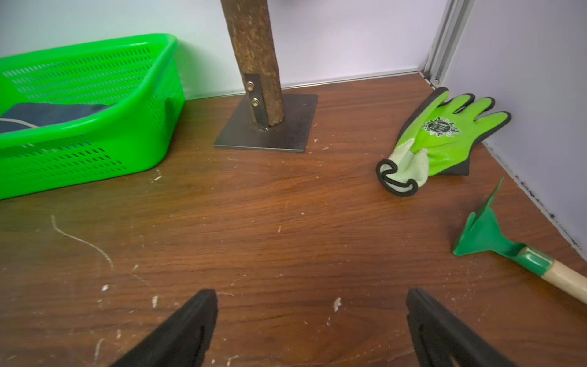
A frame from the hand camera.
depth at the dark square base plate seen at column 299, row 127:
33.5 centimetres
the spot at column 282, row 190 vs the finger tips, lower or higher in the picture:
Higher
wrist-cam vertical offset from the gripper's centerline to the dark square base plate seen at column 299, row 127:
Up: 1.4 centimetres
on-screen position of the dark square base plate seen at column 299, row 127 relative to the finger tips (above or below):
Above
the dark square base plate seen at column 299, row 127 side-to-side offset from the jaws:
Right: 0.2 centimetres
